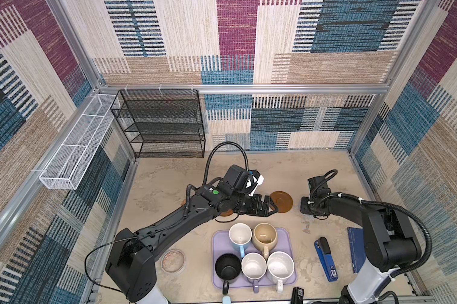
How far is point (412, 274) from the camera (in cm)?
87.7
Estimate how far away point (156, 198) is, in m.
1.047
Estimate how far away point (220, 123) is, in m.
1.132
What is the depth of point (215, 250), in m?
0.894
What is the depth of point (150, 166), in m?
1.192
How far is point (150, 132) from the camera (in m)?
1.165
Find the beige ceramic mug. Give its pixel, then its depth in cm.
(264, 237), 91.4 cm
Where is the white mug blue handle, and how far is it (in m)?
(239, 234), 0.888 m
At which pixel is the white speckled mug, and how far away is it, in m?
(280, 264), 0.844 m
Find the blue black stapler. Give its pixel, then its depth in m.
(324, 254), 0.839 m
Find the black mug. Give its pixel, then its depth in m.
(228, 265), 0.841 m
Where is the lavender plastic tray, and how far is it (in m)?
(222, 243), 0.903 m
